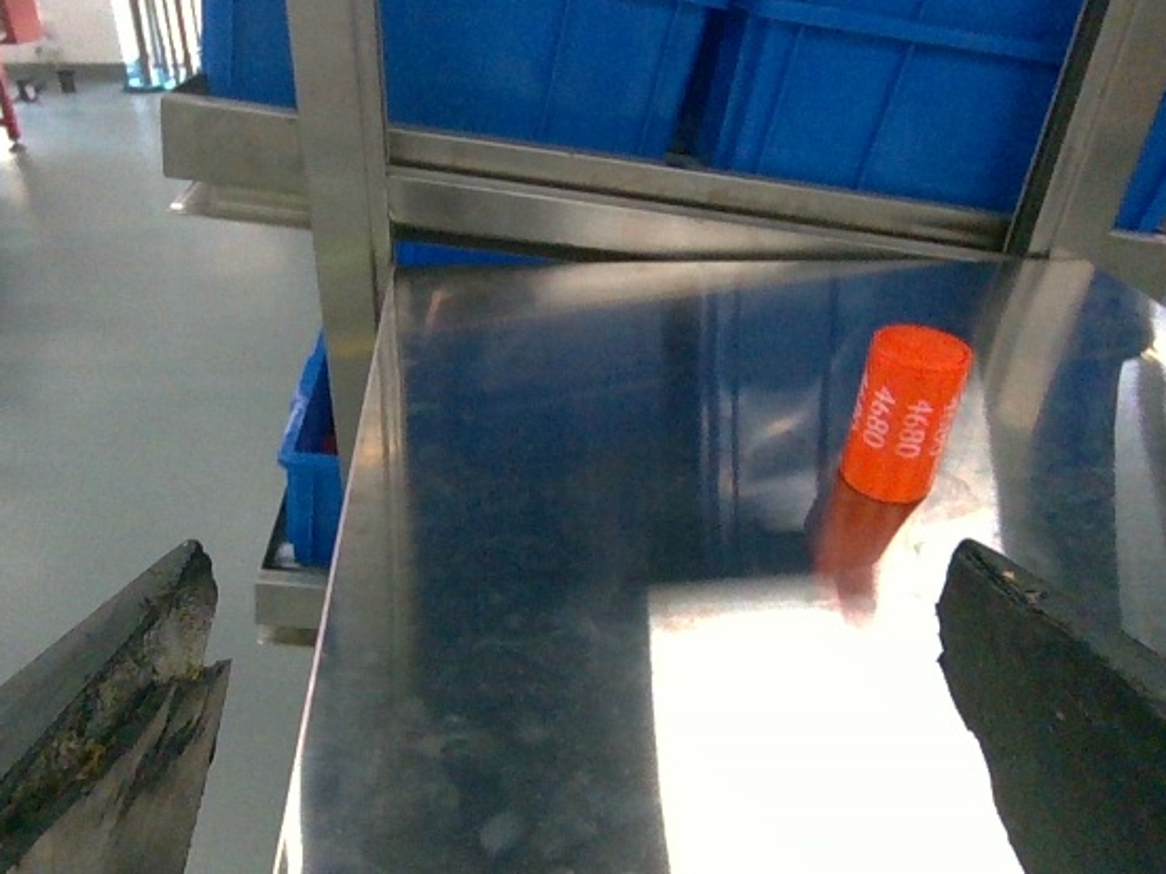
longest dimension the orange round capacitor
Report lengths in centimeters. 9.1 cm
Tell me the distance from the viewpoint to the orange round capacitor. Report lengths in centimeters. 40.8 cm
